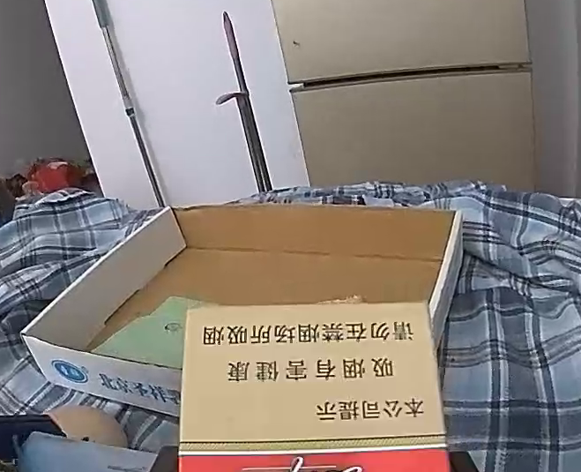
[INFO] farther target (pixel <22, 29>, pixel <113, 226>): pixel <22, 29>
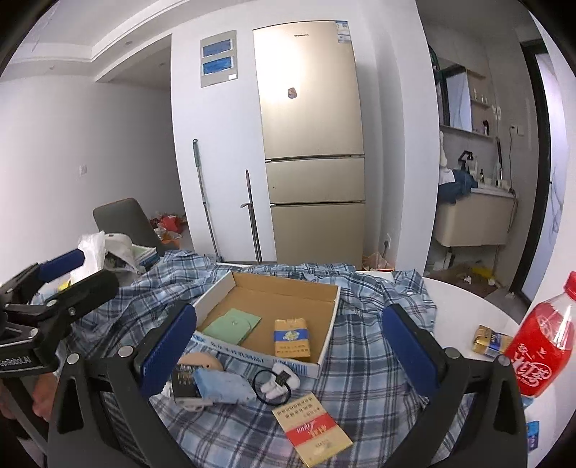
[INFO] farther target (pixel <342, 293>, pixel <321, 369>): pixel <342, 293>
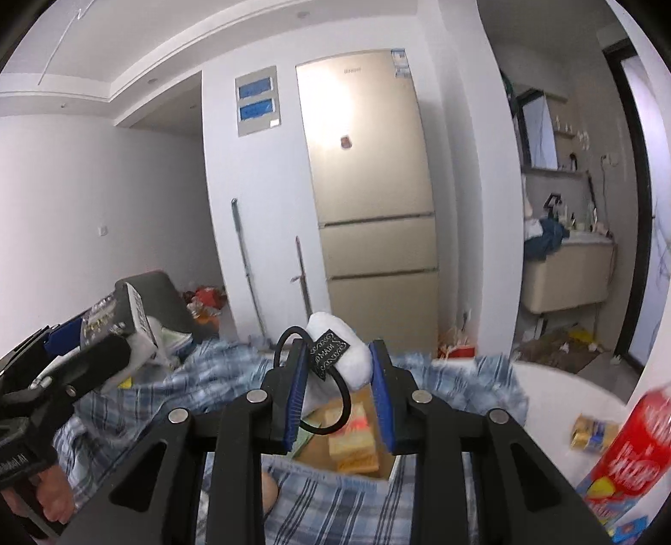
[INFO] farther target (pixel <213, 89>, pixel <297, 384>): pixel <213, 89>
